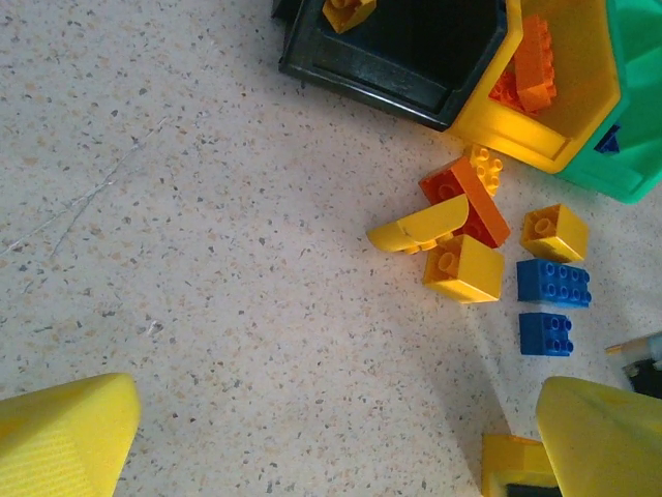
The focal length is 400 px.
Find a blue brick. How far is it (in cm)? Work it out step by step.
Location: (548, 282)
Edges: (551, 303), (557, 263)
Apparent size = sqrt((557 - 551)^2 + (303 - 263)^2) = 40 px
Real size: about 3.2 cm
Depth = focal length * real size / apparent size = 400 * 3.2 / 40 = 32.0 cm
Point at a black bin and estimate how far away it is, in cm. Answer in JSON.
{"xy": [405, 47], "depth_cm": 29.8}
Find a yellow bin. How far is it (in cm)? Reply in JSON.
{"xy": [545, 140], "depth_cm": 29.9}
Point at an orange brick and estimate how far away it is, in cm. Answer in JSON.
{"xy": [534, 69], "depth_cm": 30.0}
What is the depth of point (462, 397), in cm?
27.0
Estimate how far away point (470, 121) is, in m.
0.265
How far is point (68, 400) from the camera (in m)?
0.076
